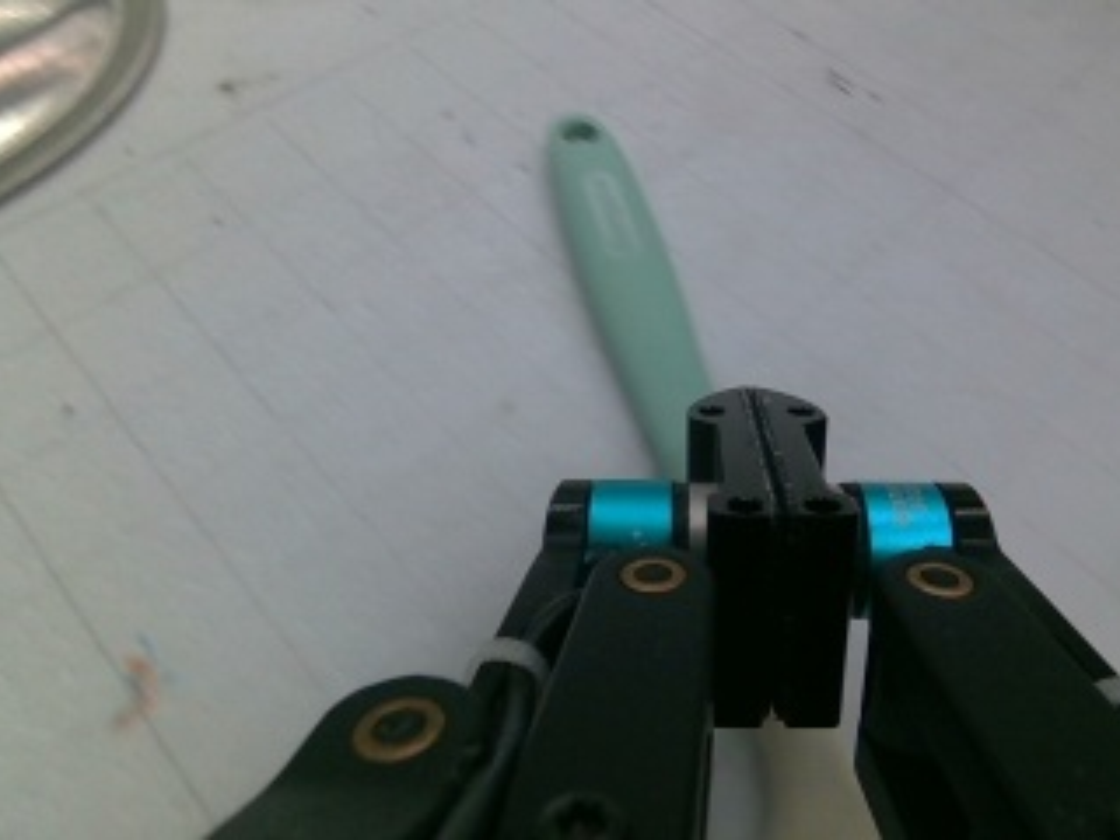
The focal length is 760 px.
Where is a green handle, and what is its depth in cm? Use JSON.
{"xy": [621, 260], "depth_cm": 15.1}
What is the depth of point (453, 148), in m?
0.17
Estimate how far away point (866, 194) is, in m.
0.17
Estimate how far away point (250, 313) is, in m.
0.14
